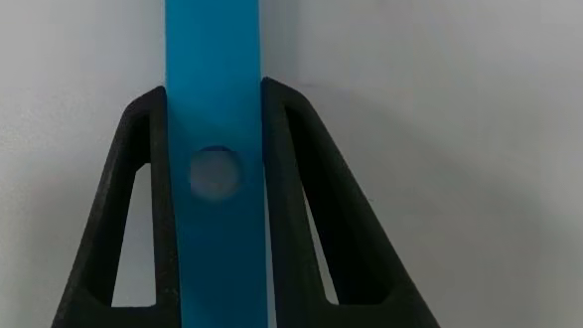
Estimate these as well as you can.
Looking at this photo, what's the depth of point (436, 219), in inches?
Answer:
The camera is 5 in from point (436, 219).
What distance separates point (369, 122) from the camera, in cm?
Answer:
It's roughly 14 cm from the lens.
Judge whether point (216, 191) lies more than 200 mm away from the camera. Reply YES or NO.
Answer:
NO
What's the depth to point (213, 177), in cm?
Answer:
Approximately 12 cm.
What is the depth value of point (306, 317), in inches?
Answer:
Estimated at 3 in.
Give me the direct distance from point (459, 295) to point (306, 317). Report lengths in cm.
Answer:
My estimate is 6 cm.
